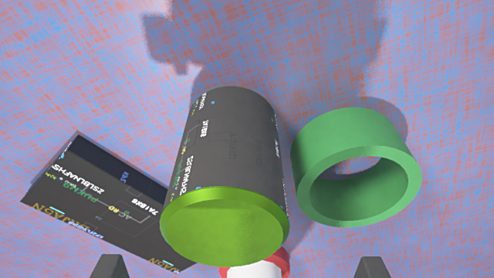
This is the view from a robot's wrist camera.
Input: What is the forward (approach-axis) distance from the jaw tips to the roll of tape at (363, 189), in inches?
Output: 5.1 inches
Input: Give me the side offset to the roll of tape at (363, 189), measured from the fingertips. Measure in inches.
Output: 4.4 inches right
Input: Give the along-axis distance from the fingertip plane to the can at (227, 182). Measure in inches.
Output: 1.5 inches
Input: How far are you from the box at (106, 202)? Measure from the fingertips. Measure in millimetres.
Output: 206 millimetres
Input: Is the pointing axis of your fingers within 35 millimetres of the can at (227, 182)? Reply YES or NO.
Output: YES
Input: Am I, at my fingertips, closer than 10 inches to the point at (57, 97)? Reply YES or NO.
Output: YES
